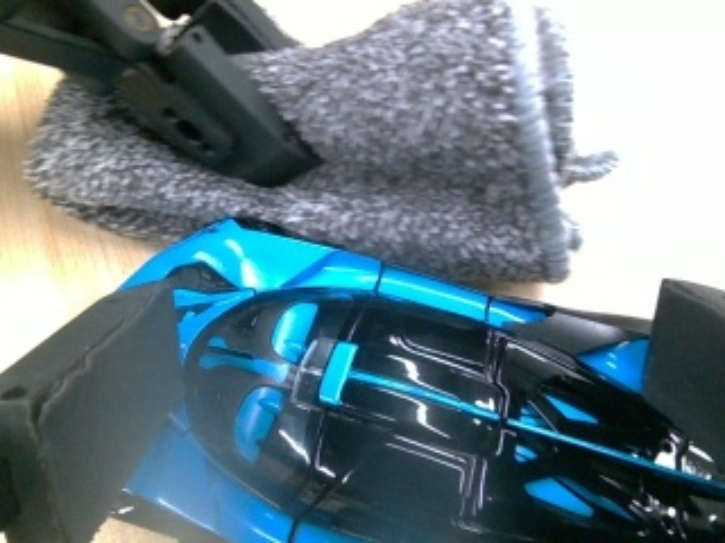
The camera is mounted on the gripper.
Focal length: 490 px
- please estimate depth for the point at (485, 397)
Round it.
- 8 cm.
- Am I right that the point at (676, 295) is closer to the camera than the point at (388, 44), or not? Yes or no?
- Yes.
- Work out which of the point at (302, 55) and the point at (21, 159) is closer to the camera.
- The point at (302, 55).
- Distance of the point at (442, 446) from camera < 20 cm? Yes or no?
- Yes.
